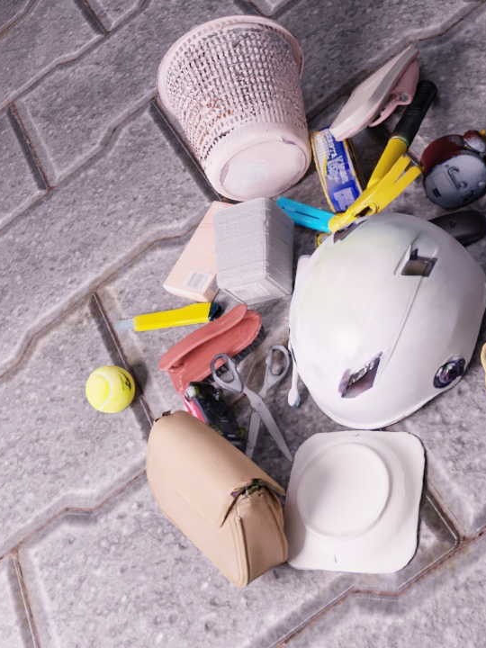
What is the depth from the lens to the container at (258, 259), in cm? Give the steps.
Edges: (254, 199), (254, 304)
Actual span parallel to the image plane: about 14.3 cm
Span in the image = 304 - 199 = 105 px
Focal length: about 830 px
Distance from the camera = focal length * actual span / span in the image = 830 * 14.3 / 105 = 113.0 cm
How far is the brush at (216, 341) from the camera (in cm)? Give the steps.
Edges: (170, 378), (258, 312)
Actual span parallel to the image plane: about 14.4 cm
Span in the image = sqrt((258 - 170)^2 + (378 - 312)^2) = 110 px
Distance from the camera = focal length * actual span / span in the image = 830 * 14.4 / 110 = 108.7 cm
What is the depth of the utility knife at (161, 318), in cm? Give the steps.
Edges: (115, 326), (222, 309)
Actual span parallel to the image plane: about 15.7 cm
Span in the image = sqrt((222 - 115)^2 + (326 - 309)^2) = 108 px
Distance from the camera = focal length * actual span / span in the image = 830 * 15.7 / 108 = 120.7 cm
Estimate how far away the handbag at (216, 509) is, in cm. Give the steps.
Edges: (152, 426), (285, 561)
Actual span parallel to the image plane: about 21.2 cm
Span in the image = sqrt((285 - 152)^2 + (561 - 426)^2) = 190 px
Distance from the camera = focal length * actual span / span in the image = 830 * 21.2 / 190 = 92.6 cm
